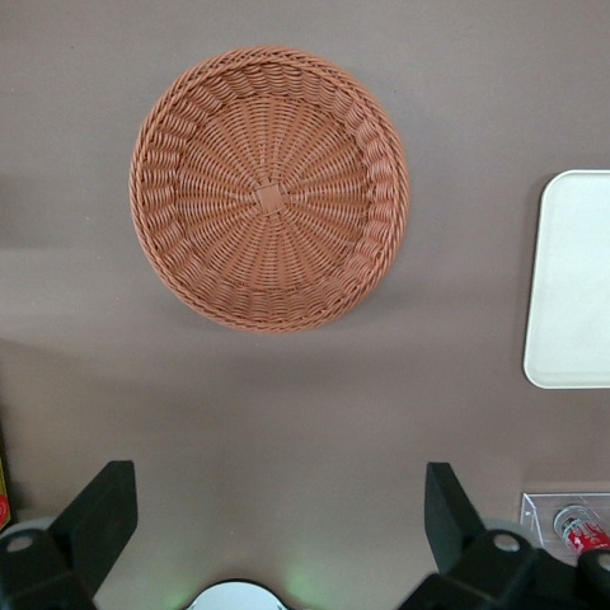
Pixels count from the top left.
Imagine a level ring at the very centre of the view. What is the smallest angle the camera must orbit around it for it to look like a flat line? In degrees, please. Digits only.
76

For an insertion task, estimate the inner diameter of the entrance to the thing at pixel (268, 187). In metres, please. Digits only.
0.274

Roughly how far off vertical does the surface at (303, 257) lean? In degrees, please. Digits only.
87

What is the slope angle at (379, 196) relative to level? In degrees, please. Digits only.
57

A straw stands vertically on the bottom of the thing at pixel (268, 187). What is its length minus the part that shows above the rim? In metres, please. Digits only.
0.047

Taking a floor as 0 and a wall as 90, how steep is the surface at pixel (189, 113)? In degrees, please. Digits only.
57

